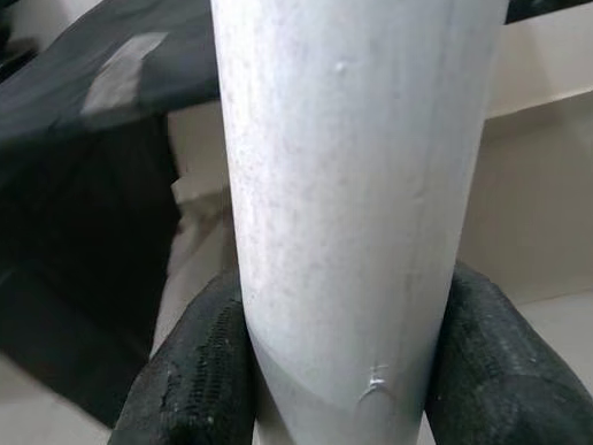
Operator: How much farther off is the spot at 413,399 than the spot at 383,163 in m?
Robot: 0.02 m
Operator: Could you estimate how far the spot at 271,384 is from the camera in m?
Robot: 0.08 m
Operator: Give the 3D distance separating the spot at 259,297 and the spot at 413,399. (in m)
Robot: 0.03 m
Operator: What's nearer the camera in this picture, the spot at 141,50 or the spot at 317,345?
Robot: the spot at 317,345
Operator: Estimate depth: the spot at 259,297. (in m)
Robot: 0.07 m
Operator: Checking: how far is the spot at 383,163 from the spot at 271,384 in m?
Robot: 0.04 m
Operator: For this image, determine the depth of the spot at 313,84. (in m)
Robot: 0.06 m
